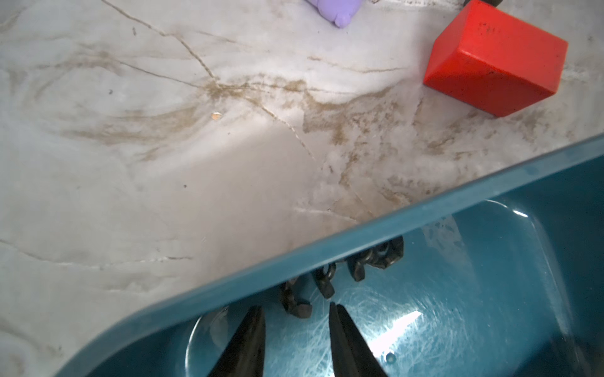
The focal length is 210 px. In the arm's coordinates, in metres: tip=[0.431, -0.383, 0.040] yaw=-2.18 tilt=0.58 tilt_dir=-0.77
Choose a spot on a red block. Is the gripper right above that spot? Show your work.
Red block: pixel (495, 64)
Going straight down, the gripper lands at: (295, 302)
Error right in the image ~ 0.095 m
Error up in the image ~ 0.110 m
Image right, in the arm's axes = (cos(yaw), sin(yaw)) = (cos(-2.18), sin(-2.18)) = (-0.572, -0.820)
Image up, in the arm's axes = (-sin(yaw), cos(yaw)) = (0.820, -0.572)
Move = error right * image right + error up * image up = 0.095 * (-0.572, -0.820) + 0.110 * (0.820, -0.572) = (0.036, -0.141) m
Target = tip + move = (0.431, -0.383) + (0.036, -0.141) = (0.467, -0.524) m
Distance to move = sqrt(0.036**2 + (-0.141)**2) = 0.146 m
Lined up (within 0.02 m)? 0.146 >= 0.02, so no
